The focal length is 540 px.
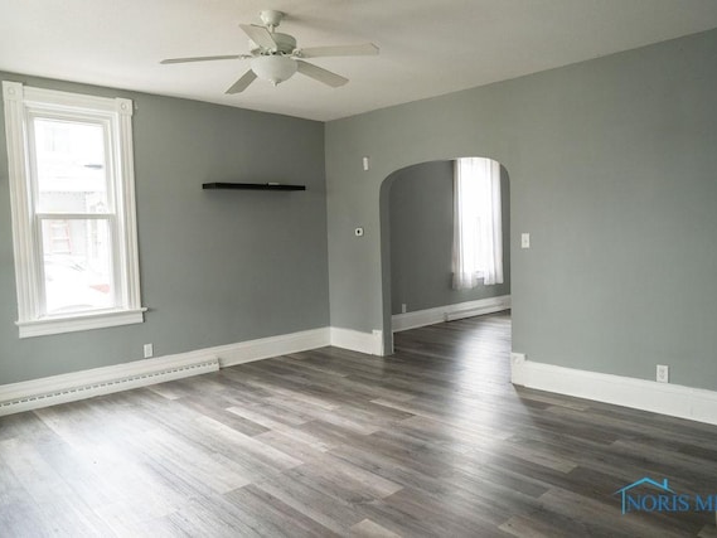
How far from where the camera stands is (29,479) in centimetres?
314

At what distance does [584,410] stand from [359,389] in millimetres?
1840

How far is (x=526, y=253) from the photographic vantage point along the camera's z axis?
4785 mm

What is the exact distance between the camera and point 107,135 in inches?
191

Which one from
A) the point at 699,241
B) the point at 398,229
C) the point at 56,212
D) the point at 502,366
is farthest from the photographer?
the point at 398,229

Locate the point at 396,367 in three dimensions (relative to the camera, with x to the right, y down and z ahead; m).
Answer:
(0.39, 1.02, 5.58)

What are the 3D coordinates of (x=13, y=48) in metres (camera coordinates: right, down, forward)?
(-2.39, -1.53, 3.70)

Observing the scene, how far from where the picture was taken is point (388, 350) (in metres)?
6.13

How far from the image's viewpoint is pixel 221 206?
558 centimetres

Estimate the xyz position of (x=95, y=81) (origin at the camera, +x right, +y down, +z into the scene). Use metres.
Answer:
(-2.25, -1.60, 4.57)

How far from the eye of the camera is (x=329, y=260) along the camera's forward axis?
21.7ft

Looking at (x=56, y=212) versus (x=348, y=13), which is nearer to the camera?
(x=348, y=13)

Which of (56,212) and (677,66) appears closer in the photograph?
(677,66)

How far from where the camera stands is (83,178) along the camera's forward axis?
4.75 metres

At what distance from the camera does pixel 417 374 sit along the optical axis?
5281mm

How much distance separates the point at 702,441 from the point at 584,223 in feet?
5.82

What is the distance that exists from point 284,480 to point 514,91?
3.70 meters

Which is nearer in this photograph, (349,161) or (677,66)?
(677,66)

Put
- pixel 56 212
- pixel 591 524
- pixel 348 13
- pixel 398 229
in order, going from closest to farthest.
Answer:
1. pixel 591 524
2. pixel 348 13
3. pixel 56 212
4. pixel 398 229

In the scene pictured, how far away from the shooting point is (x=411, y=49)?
390cm

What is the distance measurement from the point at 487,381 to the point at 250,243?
2.83 meters

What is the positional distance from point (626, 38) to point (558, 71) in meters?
0.71

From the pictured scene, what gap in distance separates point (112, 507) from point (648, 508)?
2730 mm
